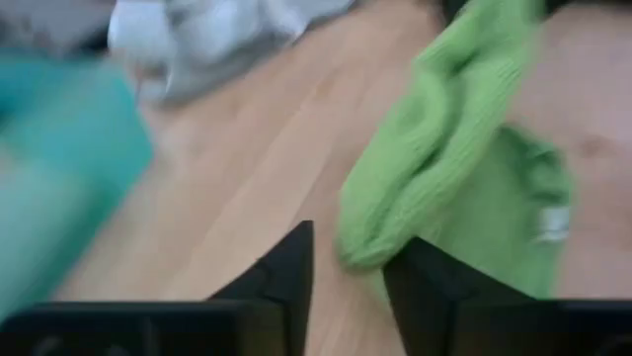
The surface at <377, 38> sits 13 inches from the camera.
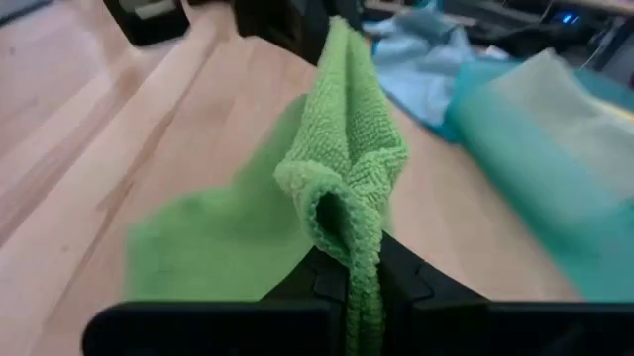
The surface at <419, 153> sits 12 inches from the camera.
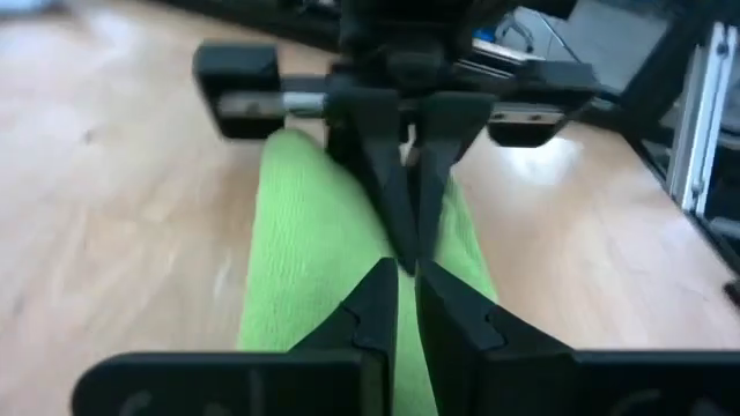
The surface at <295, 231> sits 6 inches from the camera.
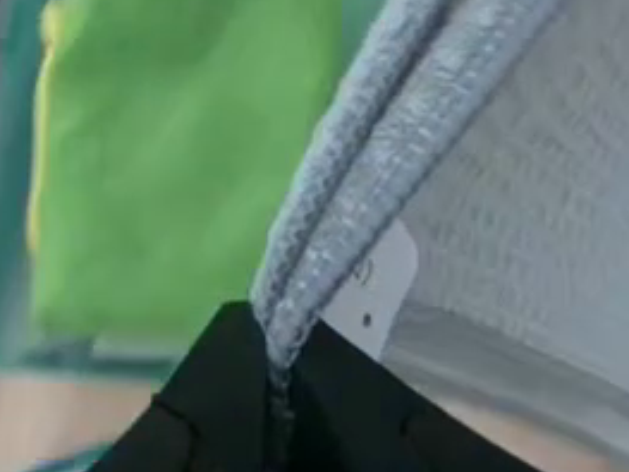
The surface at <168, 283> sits 10 inches from the camera.
